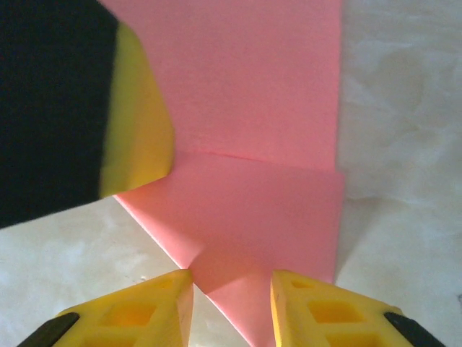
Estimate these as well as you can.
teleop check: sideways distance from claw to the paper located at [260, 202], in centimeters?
Right by 1 centimeter
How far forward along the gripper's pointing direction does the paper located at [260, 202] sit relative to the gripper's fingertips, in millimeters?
Around 29 millimeters
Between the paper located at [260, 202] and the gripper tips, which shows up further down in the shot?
The gripper tips
